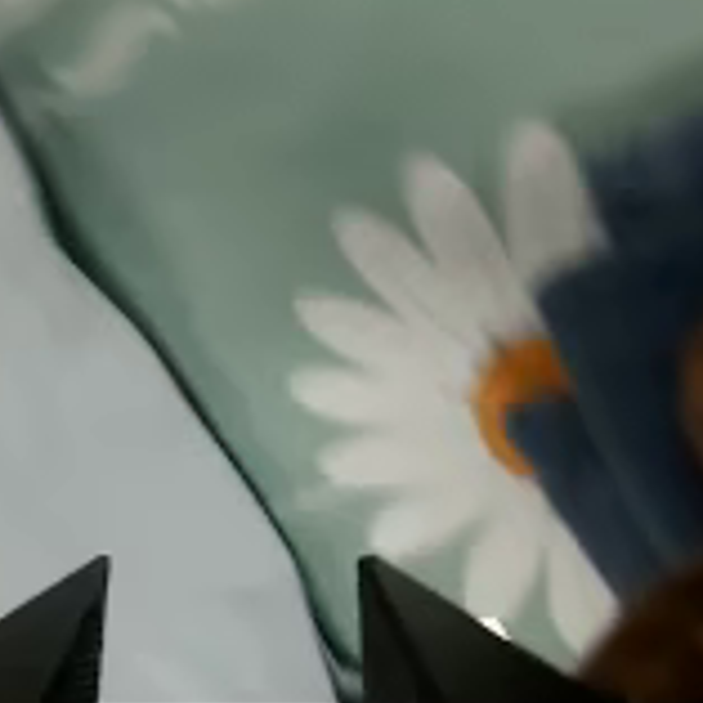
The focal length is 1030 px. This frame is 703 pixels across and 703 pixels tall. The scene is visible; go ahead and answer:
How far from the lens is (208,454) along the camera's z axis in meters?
0.27

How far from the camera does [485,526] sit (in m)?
0.25

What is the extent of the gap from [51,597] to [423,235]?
0.353 feet

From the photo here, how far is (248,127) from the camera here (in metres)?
0.23

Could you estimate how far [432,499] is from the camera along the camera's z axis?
248mm

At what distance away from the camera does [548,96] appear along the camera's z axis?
0.653 ft

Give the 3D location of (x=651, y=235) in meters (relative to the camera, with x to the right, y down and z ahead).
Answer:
(0.056, -0.022, 0.202)

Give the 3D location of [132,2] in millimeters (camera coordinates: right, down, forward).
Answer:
(-48, -77, 225)

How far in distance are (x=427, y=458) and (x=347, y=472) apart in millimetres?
23

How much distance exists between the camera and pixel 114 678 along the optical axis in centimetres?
33.3

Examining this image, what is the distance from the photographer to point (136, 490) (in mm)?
290

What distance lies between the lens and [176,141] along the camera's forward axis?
9.26 inches

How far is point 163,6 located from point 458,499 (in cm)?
13.0

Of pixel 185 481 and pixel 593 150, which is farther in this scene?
pixel 185 481

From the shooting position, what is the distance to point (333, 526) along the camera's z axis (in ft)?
0.87

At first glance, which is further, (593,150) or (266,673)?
(266,673)

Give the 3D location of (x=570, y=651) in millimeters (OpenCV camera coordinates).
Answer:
(52, 72, 251)

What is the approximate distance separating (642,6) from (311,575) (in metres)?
0.16

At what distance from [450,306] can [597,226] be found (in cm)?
3.6
